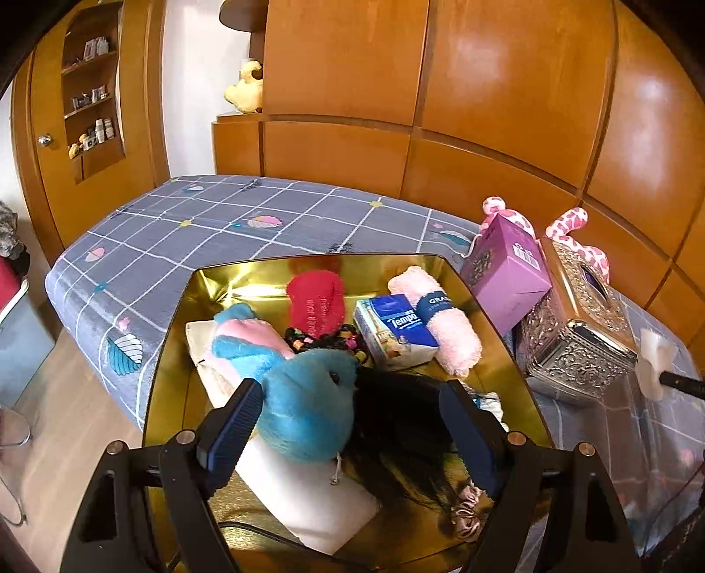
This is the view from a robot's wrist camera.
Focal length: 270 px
* **pixel (249, 158)/pixel (537, 255) farther from lens:** pixel (249, 158)
* **closest to lens, pixel (240, 95) or pixel (167, 110):** pixel (240, 95)
* **farther of pixel (270, 464) and pixel (466, 326):** pixel (466, 326)
